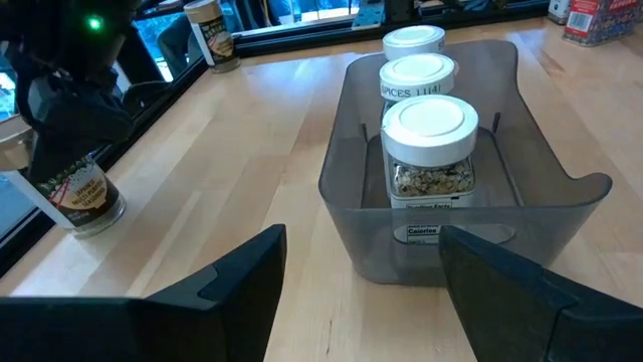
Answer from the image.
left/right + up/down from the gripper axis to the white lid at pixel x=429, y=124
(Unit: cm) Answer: You'd move 3.9 cm right and 3.0 cm up.
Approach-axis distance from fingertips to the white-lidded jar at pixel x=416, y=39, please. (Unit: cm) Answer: About 15.6 cm along the axis.
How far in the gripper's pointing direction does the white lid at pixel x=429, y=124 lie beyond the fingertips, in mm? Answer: Around 57 mm to go.
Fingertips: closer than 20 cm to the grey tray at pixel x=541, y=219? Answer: Yes
